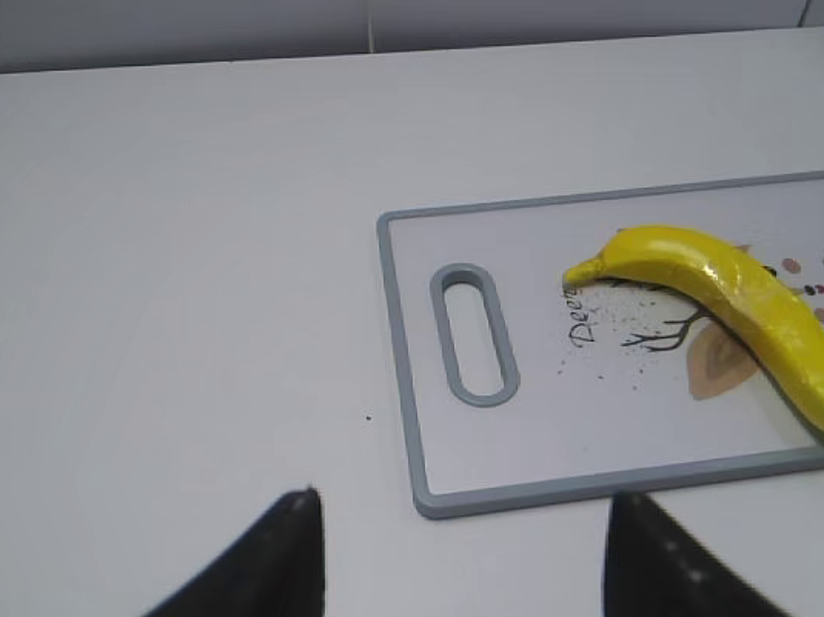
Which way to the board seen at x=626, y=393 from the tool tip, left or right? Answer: Right for the board seen at x=626, y=393.
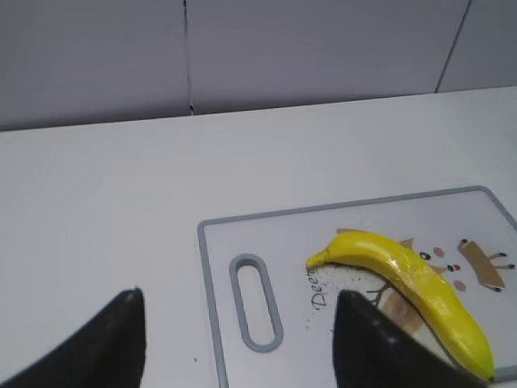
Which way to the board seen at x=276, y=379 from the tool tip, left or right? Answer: Right for the board seen at x=276, y=379.
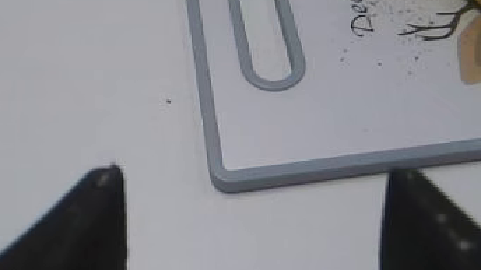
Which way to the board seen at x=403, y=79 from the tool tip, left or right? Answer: Right for the board seen at x=403, y=79.
